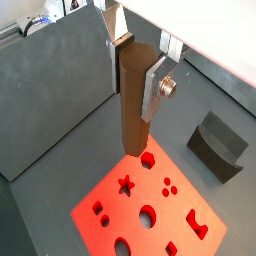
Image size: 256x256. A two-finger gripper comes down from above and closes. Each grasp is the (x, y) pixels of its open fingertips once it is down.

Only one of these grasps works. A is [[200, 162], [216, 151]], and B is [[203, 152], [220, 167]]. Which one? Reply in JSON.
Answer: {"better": "A", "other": "too_narrow"}

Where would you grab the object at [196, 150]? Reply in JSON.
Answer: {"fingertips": [[209, 170], [222, 155]]}

